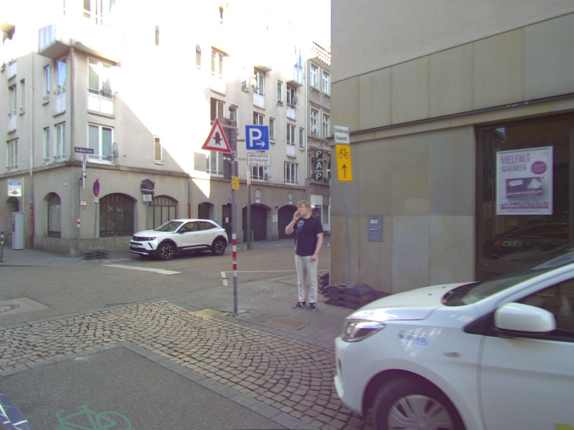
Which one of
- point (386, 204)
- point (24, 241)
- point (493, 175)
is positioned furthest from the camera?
point (24, 241)

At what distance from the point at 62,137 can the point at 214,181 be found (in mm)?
7355

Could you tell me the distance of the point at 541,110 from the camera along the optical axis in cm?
465

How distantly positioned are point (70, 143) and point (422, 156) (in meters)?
13.5

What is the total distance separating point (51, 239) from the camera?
594 inches

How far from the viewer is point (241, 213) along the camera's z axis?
21.2 metres

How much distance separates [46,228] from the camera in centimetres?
1531

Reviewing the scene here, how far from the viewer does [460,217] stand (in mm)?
5311

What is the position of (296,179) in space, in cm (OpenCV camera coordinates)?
(69, -249, 2588)

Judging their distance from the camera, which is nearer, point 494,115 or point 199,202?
point 494,115

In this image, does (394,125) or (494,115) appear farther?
(394,125)

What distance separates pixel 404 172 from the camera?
583 cm

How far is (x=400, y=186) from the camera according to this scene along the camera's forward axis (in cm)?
588

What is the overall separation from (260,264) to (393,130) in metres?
7.72

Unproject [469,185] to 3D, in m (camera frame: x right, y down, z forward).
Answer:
(2.60, -0.41, 5.20)

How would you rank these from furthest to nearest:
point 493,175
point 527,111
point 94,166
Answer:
1. point 94,166
2. point 493,175
3. point 527,111

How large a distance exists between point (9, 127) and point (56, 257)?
330 inches

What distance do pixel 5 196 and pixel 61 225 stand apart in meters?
6.06

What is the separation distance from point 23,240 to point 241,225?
420 inches

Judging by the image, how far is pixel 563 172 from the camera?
15.3 feet

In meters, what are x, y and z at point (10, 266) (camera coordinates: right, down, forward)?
(-8.95, 1.62, 11.29)

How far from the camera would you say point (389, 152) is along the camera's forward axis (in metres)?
6.01

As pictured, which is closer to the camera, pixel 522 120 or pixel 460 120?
pixel 522 120
